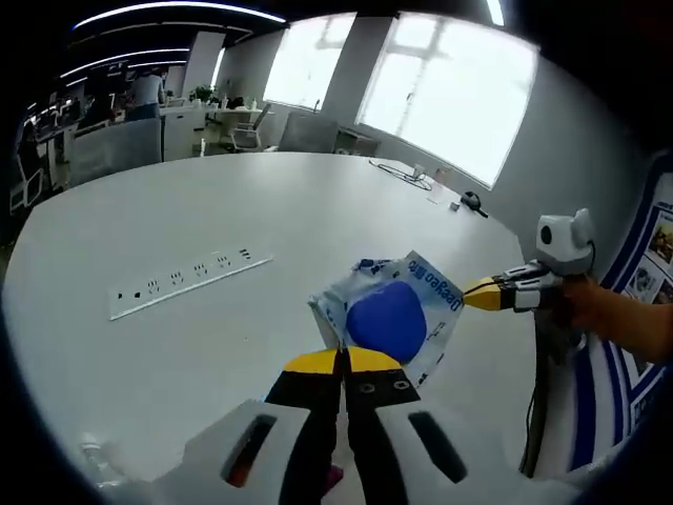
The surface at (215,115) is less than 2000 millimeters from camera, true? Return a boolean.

False

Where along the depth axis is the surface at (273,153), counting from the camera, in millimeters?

872 millimeters

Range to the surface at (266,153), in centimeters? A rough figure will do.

84 centimeters

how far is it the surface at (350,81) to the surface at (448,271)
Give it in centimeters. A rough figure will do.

281 centimeters

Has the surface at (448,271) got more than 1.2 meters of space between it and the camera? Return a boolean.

False

